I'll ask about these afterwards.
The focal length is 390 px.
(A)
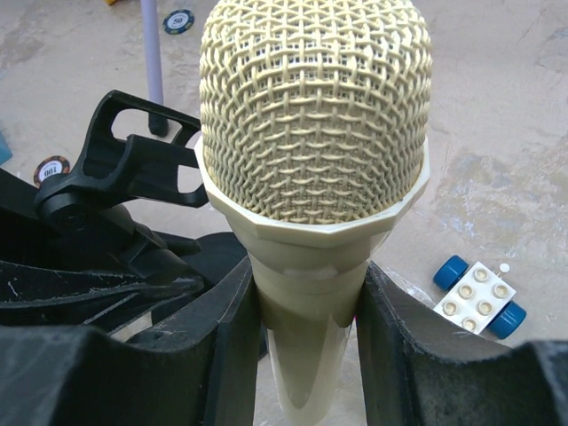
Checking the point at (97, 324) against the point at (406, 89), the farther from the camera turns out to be the point at (97, 324).
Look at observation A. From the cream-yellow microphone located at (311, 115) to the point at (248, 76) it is 0.013m.
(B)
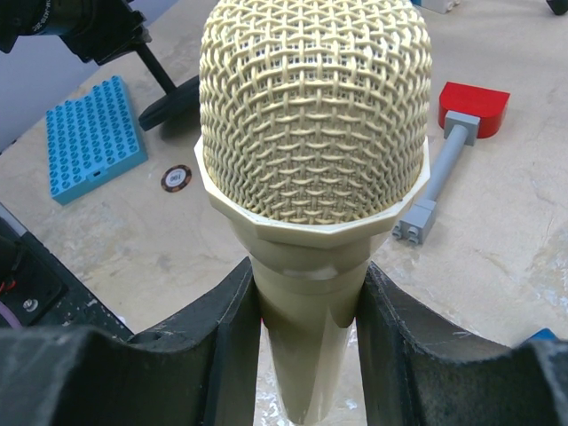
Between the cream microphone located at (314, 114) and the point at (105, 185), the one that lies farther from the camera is the point at (105, 185).
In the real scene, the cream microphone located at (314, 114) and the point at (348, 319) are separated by 0.075m, point to point.
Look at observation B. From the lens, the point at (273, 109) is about 0.066m away.
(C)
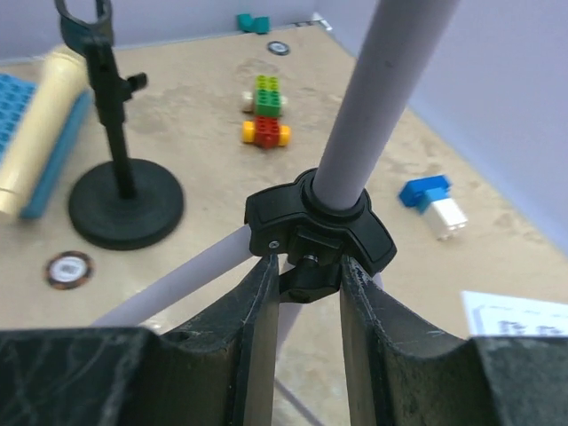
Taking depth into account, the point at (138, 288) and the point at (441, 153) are 0.474m apart.
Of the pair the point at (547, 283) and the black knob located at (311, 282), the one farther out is the point at (547, 283).
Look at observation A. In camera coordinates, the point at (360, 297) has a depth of 0.124m.
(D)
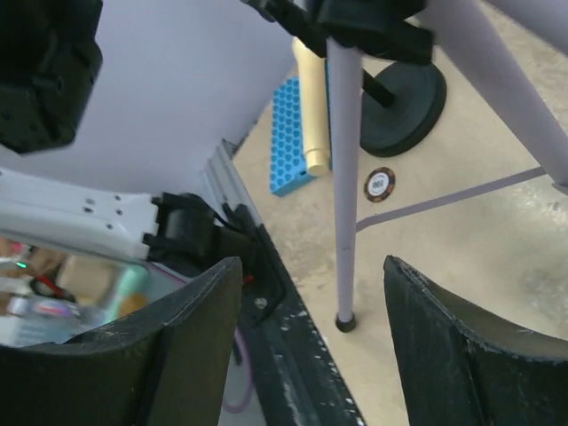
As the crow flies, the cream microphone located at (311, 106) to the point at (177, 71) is 0.301m.
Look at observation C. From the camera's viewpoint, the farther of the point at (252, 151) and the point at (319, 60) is the point at (319, 60).
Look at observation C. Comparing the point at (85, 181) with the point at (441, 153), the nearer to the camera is the point at (85, 181).
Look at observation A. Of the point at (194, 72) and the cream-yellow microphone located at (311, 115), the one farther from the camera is the point at (194, 72).
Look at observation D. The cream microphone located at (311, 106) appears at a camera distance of 0.466m.
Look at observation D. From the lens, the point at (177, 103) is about 0.684m away.
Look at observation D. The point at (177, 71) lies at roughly 0.653m from the camera.
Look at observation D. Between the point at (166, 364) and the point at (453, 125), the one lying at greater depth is the point at (453, 125).
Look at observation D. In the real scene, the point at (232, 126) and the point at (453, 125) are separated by 0.466m, point to point.
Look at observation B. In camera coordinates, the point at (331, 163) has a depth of 0.068m.
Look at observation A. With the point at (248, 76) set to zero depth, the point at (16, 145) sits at 0.390m.
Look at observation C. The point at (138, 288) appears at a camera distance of 0.374m.
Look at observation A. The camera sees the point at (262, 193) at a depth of 0.074m.
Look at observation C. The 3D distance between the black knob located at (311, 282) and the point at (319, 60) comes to 0.623m.
